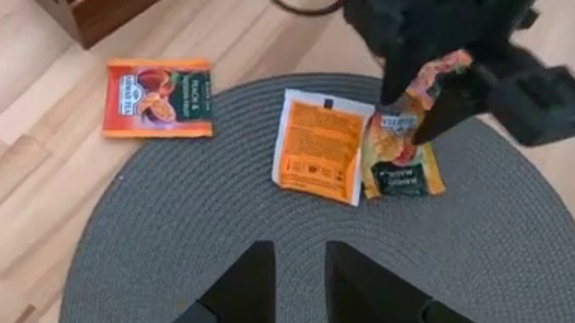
Side of the wooden box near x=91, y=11 with respect to the end effector: left or right? Answer in a sentence.

That's left.

How far must you still advance to be level with the packet near x=157, y=91? Roughly is fine. Tell me briefly.

Still 26 cm.

How far forward along the approach axis does the wooden box sit relative to the gripper's fingertips? Roughly is fine. Tell me briefly.

Roughly 26 cm ahead of the tips.

in gripper frame, up/down to the wooden box? Roughly is fine. Answer in a sentence.

Nudge it 5 cm up.

